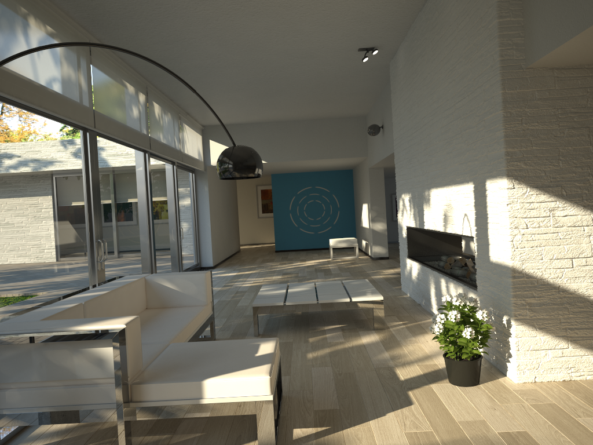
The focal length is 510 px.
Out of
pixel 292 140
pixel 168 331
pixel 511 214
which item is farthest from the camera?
pixel 292 140

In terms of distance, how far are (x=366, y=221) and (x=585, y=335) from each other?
28.4 ft

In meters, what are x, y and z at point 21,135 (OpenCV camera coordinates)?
(-2.11, -0.61, 3.95)

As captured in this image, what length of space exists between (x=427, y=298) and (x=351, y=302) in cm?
112

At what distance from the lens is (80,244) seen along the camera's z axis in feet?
16.0

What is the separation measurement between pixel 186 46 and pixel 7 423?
435 centimetres

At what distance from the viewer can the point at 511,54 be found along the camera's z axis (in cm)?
318

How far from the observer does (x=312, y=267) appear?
10115 millimetres

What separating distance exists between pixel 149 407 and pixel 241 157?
4.64ft

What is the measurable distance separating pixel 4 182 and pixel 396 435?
10.3ft

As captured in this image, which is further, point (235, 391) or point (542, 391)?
point (542, 391)

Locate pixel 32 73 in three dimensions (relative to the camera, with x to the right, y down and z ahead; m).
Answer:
(-2.07, -1.11, 4.03)

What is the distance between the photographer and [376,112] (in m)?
9.33

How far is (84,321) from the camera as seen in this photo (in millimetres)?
2603

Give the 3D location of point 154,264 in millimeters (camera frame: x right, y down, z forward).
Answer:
(-1950, 667, 7045)

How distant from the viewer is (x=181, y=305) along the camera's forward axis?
14.6ft

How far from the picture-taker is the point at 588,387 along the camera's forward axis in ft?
10.1

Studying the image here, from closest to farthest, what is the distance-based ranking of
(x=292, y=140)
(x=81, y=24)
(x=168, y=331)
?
(x=168, y=331), (x=81, y=24), (x=292, y=140)

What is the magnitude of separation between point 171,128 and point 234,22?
356cm

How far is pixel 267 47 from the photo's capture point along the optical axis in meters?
5.95

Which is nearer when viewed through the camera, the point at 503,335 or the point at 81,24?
the point at 503,335

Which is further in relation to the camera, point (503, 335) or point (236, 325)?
point (236, 325)

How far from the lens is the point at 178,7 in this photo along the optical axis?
15.3 ft
